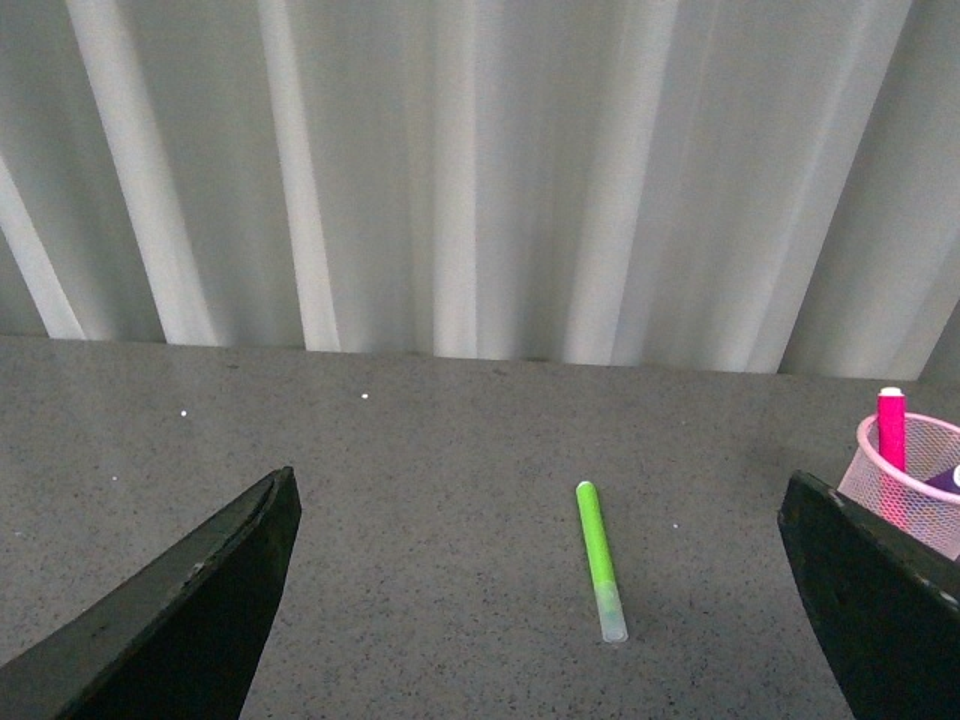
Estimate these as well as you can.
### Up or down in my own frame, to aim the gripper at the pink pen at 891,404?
down

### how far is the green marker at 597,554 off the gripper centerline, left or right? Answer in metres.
right 0.07 m

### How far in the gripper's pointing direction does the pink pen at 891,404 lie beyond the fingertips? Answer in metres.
0.24 m

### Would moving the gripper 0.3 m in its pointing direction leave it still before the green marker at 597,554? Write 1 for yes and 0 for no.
0

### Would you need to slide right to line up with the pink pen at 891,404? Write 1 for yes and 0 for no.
1

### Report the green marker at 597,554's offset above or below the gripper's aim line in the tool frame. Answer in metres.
down 0.25 m

